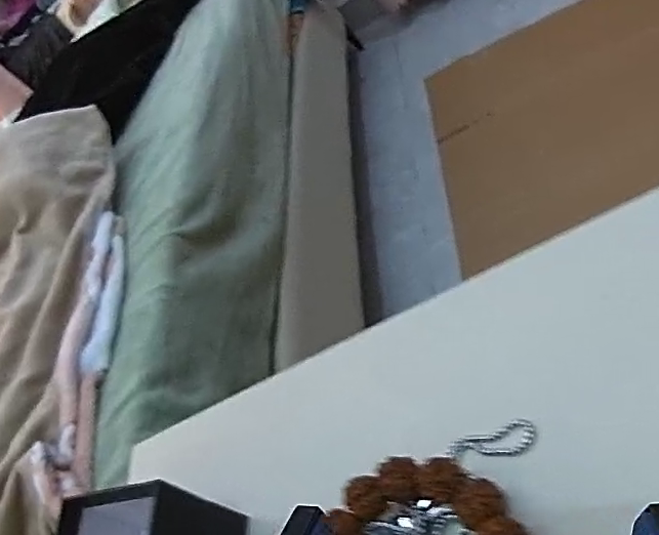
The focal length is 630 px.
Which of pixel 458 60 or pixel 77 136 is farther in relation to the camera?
pixel 458 60

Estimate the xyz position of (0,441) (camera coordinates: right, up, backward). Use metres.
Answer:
(-0.292, -0.133, -0.479)

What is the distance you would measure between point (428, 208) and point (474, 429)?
833mm

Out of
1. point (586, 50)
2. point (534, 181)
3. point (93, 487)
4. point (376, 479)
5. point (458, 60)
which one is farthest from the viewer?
point (458, 60)

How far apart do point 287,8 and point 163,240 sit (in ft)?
2.508

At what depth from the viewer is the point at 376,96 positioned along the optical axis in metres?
1.395

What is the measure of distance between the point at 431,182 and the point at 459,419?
2.853ft

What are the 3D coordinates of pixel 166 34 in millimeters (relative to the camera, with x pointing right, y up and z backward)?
(-310, 422, -1072)

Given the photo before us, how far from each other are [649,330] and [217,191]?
553mm

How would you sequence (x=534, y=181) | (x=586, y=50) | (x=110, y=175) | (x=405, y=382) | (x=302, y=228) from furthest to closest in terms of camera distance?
(x=586, y=50)
(x=534, y=181)
(x=302, y=228)
(x=110, y=175)
(x=405, y=382)

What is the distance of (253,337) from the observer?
62.3cm

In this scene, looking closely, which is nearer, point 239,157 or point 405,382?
point 405,382

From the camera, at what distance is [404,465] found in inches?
9.08

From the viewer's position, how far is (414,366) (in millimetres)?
284

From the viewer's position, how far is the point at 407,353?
0.292 metres

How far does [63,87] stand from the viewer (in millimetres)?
1103

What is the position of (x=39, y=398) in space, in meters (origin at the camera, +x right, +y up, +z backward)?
(-0.263, -0.103, -0.513)

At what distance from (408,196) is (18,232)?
2.205 feet

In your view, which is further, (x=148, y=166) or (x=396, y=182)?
(x=396, y=182)

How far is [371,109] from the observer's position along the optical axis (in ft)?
4.524

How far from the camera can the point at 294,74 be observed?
41.80 inches

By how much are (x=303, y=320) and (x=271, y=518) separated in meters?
0.418

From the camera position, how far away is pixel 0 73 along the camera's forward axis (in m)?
1.669
